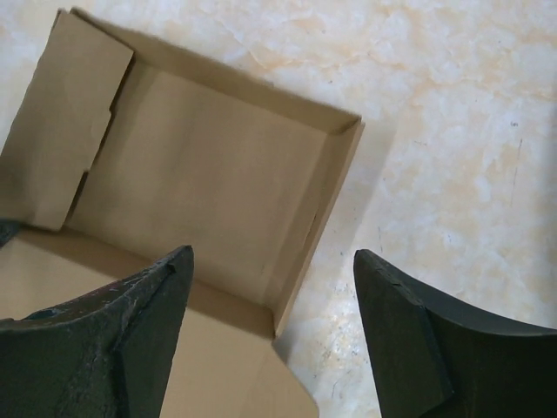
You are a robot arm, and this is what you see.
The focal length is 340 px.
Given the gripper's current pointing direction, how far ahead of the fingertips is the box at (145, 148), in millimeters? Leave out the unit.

179

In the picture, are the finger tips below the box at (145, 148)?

yes

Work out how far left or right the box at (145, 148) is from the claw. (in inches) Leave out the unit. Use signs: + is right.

-4.9

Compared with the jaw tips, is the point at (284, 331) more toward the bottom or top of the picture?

bottom

